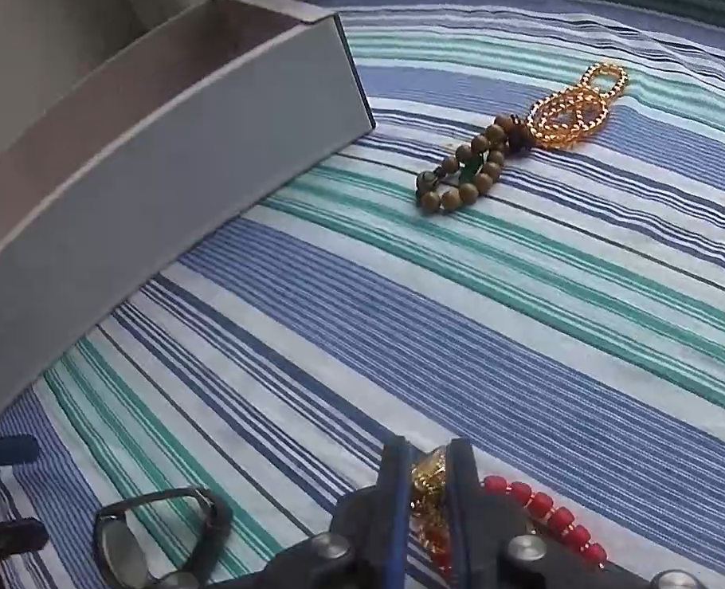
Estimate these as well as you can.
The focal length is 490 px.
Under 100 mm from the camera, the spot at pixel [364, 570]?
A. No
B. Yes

B

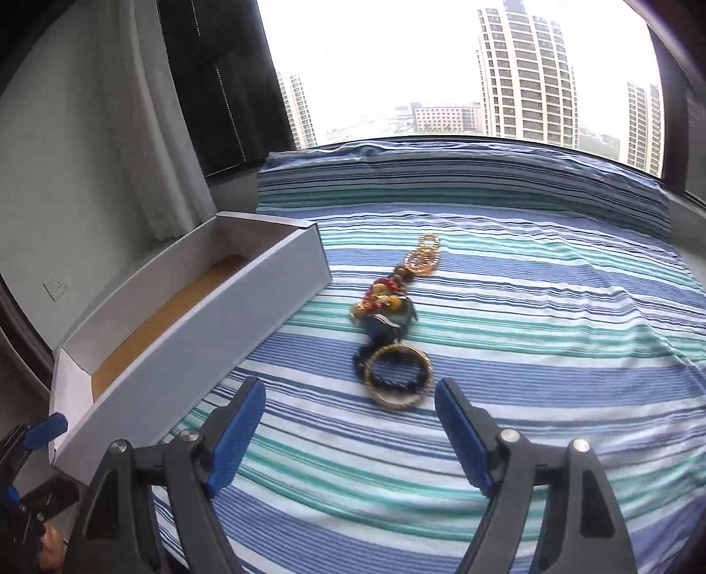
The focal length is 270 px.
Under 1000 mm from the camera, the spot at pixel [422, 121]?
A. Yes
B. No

A

